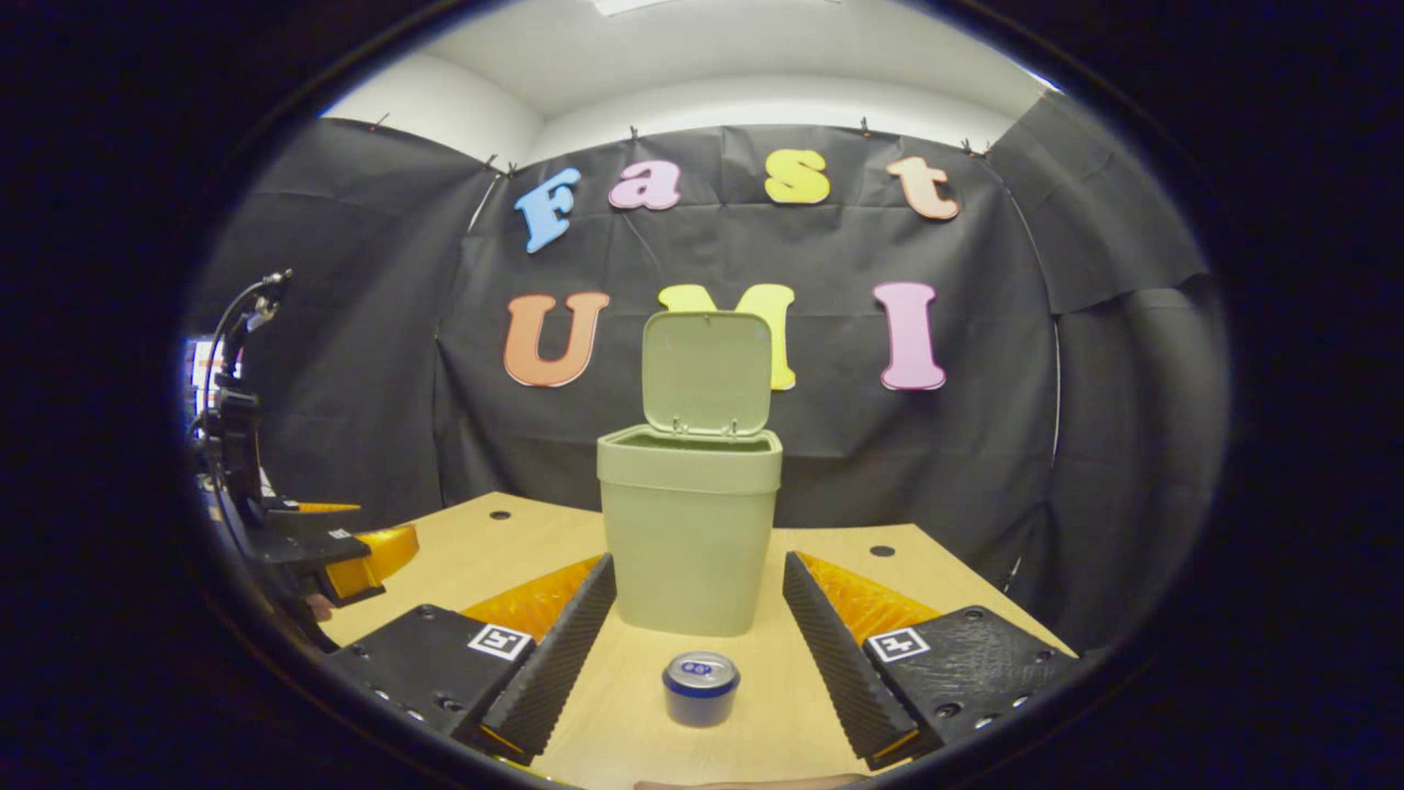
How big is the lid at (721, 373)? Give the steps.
Actual span: about 19.5 cm
Opposite edges: (643, 373), (770, 373)
Apparent span = 770 - 643 = 127 px
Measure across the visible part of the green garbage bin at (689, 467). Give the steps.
Actual span: about 19.2 cm
Opposite edges: (598, 474), (779, 474)
Apparent span = 779 - 598 = 181 px
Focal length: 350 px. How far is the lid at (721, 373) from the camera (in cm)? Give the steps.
Depth = focal length * actual span / apparent span = 350 * 19.5 / 127 = 53.7 cm
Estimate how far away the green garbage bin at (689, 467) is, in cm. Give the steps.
Depth = focal length * actual span / apparent span = 350 * 19.2 / 181 = 37.1 cm
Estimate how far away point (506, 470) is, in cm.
90.1
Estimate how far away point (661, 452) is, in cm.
35.0
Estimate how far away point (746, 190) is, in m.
0.86
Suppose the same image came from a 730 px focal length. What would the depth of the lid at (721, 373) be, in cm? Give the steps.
Depth = focal length * actual span / apparent span = 730 * 19.5 / 127 = 112.1 cm
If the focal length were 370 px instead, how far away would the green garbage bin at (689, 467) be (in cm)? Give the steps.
Depth = focal length * actual span / apparent span = 370 * 19.2 / 181 = 39.2 cm
